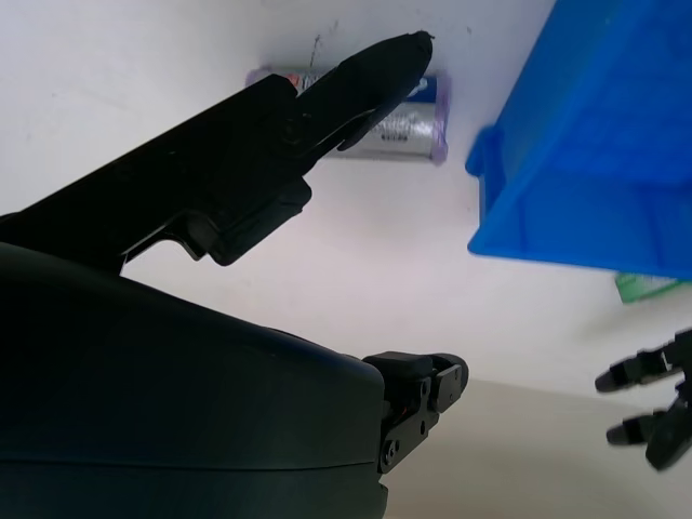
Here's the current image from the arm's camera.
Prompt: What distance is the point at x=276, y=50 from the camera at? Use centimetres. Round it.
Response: 25 cm.

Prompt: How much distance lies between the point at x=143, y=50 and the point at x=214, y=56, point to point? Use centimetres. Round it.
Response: 4 cm.

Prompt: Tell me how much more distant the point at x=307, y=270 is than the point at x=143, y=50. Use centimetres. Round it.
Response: 22 cm.

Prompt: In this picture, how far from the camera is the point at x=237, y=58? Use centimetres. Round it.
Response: 26 cm.

